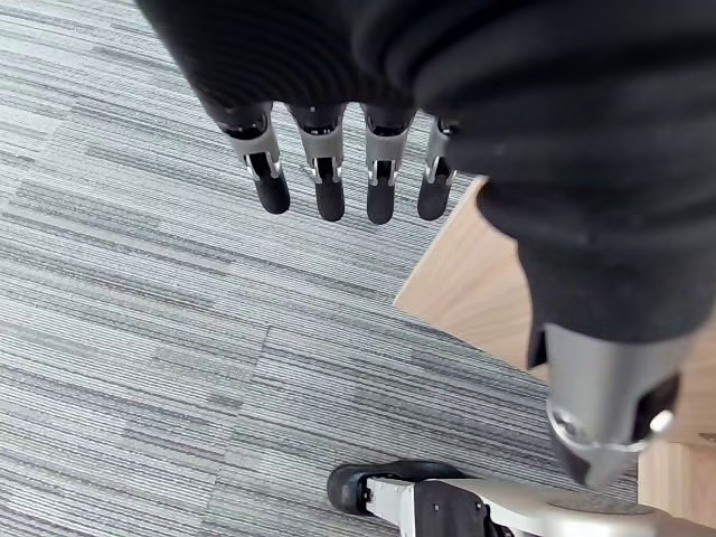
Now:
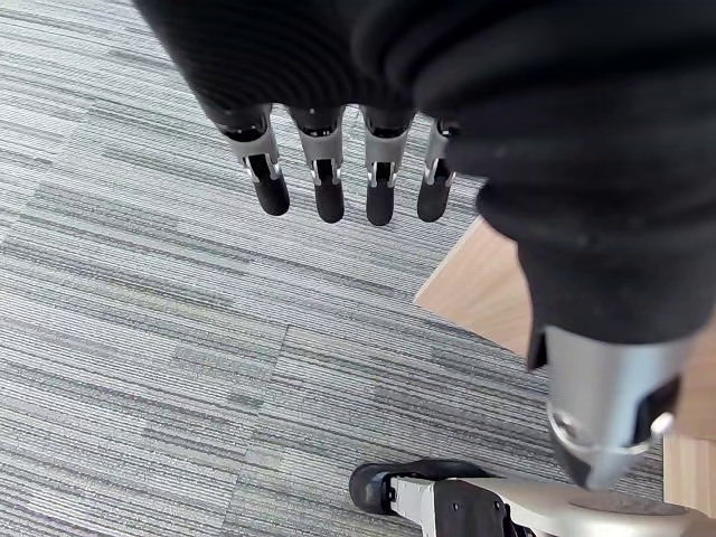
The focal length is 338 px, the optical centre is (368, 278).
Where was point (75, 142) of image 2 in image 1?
[58, 140]
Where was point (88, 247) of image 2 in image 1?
[70, 247]
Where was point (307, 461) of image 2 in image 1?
[285, 462]
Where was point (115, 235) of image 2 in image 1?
[97, 234]
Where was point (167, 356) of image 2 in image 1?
[147, 356]
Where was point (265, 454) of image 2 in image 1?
[244, 455]
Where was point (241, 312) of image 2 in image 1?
[222, 313]
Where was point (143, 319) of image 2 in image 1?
[124, 319]
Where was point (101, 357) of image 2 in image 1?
[81, 357]
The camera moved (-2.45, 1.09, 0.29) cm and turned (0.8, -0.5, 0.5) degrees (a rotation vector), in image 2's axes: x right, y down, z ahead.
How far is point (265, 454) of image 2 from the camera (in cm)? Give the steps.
Same point in image 1: (244, 455)
Lens distortion: small
Without the rotation = (244, 455) rotated by (-0.8, 0.5, -0.5) degrees = (248, 462)
Shift in x = 248 - 265 = -17 px
Pixels from centre = 248 - 368 = -120 px
Depth = (focal length * move right - pixels from centre * move ahead) / shift = (338 * (-2.45) - (-120) * 0.29) / (-17) = (-828.1 - (-34.8)) / (-17) = -793.3 / (-17) = 46.7 cm
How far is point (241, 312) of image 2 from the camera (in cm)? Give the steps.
Same point in image 1: (222, 313)
Lens distortion: small
Without the rotation = (222, 313) rotated by (-0.8, 0.5, -0.5) degrees = (226, 319)
Shift in x = 226 - 241 = -15 px
Pixels from centre = 226 - 368 = -142 px
Depth = (focal length * move right - pixels from centre * move ahead) / shift = (338 * (-2.45) - (-142) * 0.29) / (-15) = (-828.1 - (-41.18)) / (-15) = -786.92 / (-15) = 52.5 cm
